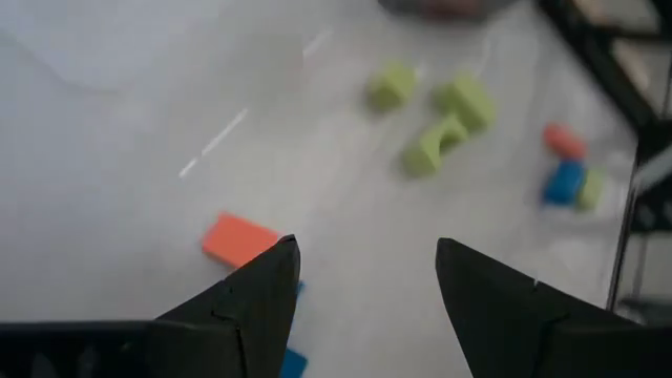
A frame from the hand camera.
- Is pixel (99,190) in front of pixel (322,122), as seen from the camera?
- Yes
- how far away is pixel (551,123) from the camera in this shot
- 0.444 m
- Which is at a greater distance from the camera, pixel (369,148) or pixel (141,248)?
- Pixel (369,148)
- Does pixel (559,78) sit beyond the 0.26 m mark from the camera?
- Yes
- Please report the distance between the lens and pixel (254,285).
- 0.071 m
